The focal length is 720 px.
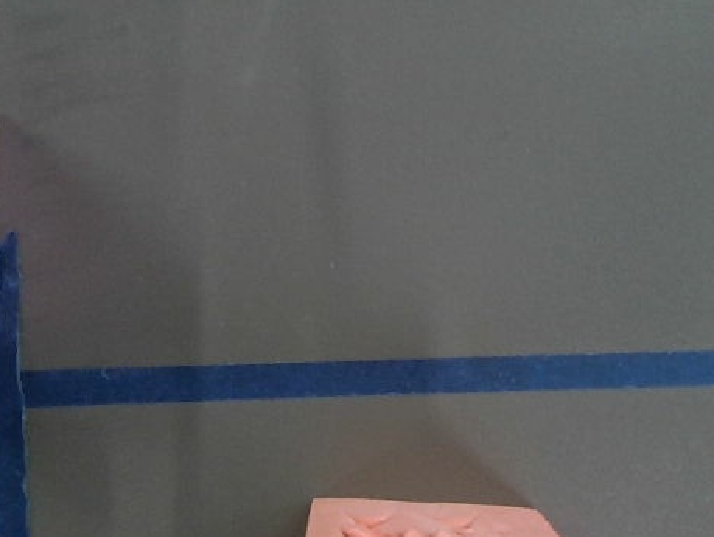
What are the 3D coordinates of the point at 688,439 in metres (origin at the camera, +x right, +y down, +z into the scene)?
(0.092, 0.047, 0.195)

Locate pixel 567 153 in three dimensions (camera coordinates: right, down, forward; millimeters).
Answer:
(57, -31, 195)

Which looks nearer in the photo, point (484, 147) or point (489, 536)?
point (489, 536)

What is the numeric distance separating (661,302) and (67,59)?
0.170 metres

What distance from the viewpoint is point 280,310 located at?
0.633ft

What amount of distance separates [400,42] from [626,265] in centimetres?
8.5

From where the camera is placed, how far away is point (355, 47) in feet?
0.636

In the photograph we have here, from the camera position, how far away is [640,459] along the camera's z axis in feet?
0.639

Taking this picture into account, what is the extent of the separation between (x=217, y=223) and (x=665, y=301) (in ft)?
0.404

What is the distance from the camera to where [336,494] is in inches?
7.58

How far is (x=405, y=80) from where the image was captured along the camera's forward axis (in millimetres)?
194

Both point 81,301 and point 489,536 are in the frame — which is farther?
point 81,301

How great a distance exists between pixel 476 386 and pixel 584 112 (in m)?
0.079

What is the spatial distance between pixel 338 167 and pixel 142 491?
101 mm

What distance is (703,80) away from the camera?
0.643ft

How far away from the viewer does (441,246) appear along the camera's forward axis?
7.65 inches

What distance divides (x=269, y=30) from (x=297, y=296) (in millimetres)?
70

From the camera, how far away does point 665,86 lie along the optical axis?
0.642 ft

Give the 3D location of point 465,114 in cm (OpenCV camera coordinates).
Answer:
(2.9, -4.1, 19.5)

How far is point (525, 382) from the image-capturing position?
19.4cm
